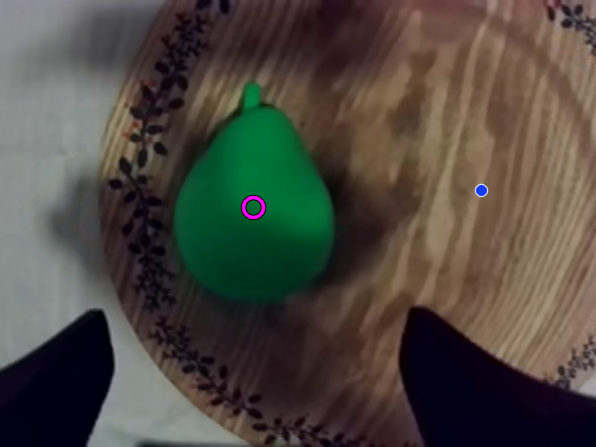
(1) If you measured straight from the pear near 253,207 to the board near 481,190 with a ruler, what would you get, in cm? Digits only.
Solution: 12.0
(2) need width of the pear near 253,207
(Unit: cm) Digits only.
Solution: 6.4
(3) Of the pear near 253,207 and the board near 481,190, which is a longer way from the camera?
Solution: board
